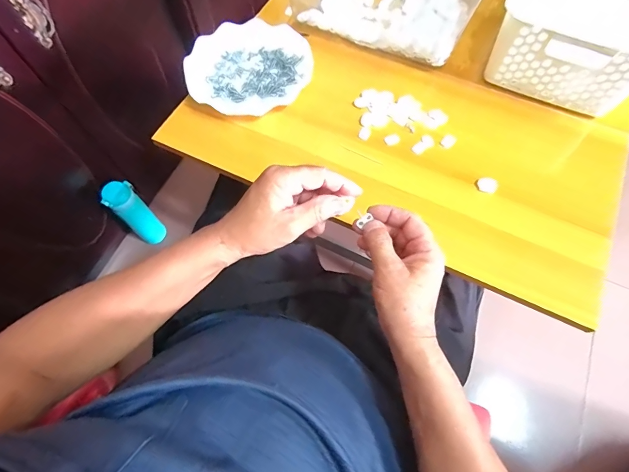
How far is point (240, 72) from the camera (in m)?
0.539
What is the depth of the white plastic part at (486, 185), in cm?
46.9
